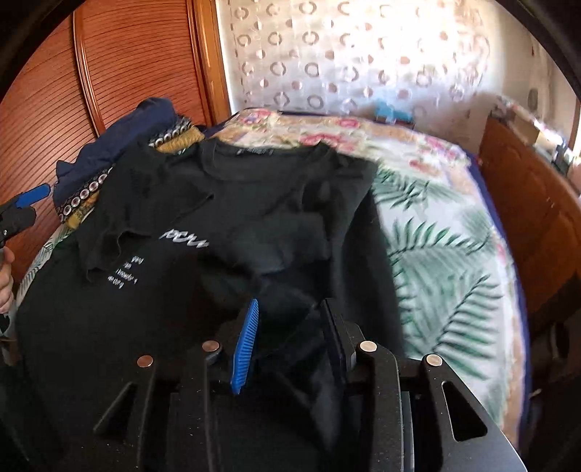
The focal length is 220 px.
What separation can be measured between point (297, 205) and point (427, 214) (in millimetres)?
157

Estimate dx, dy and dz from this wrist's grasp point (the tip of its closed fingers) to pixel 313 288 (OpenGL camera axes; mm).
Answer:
(15, 9, -24)

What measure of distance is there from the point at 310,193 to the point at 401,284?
4.70 inches

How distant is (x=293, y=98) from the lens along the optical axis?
5.719 feet

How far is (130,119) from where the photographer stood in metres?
0.254

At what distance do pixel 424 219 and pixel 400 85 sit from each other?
1.820 m

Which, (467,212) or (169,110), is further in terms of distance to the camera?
(169,110)

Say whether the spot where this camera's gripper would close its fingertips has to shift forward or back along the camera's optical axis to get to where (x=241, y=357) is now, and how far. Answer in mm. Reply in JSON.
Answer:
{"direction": "back", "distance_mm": 54}

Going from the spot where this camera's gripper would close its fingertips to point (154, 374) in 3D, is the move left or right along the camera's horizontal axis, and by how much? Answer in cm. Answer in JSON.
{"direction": "left", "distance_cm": 4.7}

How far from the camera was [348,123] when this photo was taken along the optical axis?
1.123 m

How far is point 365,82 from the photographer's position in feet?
4.655

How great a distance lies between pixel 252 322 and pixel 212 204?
16.7 centimetres

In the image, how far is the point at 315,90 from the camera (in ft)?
5.327

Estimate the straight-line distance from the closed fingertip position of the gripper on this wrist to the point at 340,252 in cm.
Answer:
6.5

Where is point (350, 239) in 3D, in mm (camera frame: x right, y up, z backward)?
(49, 7, -182)

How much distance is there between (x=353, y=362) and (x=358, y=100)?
6.676 feet

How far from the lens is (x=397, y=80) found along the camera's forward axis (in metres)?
1.291

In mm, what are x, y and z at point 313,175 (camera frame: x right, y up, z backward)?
(25, 80, -242)

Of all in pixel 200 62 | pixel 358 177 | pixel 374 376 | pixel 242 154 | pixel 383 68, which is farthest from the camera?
pixel 383 68

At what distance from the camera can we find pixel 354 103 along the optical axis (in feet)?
5.205

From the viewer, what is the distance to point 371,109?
1573 millimetres

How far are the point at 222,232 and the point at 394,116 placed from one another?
1.805 metres

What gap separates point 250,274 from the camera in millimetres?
141

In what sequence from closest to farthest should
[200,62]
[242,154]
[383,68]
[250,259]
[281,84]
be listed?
1. [250,259]
2. [242,154]
3. [200,62]
4. [383,68]
5. [281,84]

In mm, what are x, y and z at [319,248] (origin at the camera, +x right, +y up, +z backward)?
(20, 0, -163)

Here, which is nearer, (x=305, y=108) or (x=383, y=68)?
(x=383, y=68)
